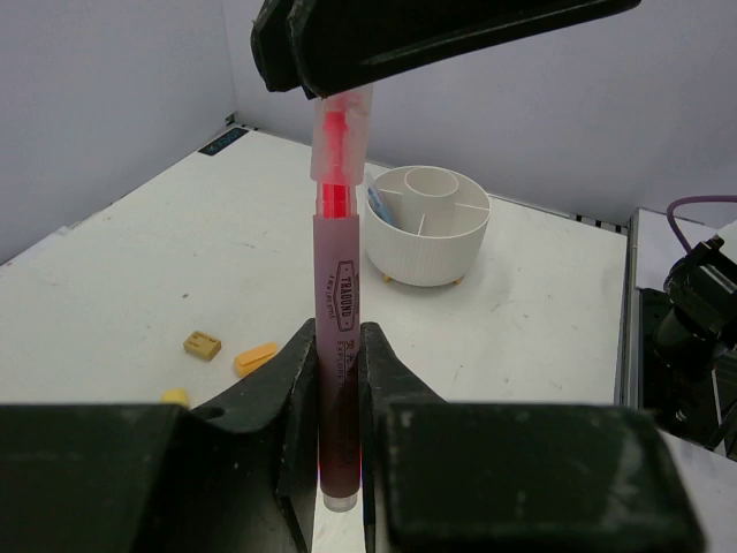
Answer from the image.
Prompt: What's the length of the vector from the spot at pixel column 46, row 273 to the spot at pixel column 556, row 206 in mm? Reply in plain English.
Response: They're about 749 millimetres apart.

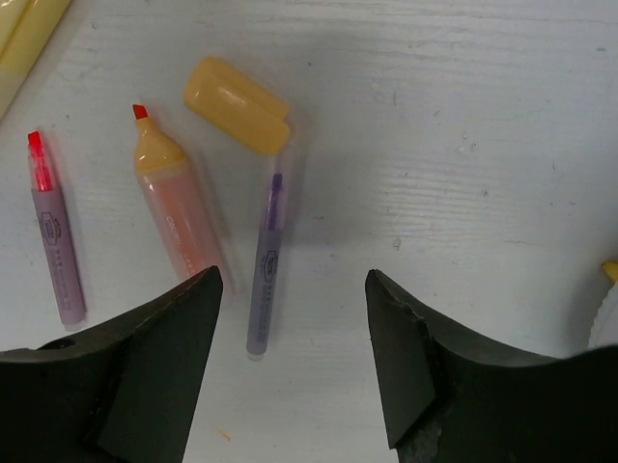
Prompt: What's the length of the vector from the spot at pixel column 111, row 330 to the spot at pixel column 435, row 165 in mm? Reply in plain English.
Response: They're about 142 millimetres apart.

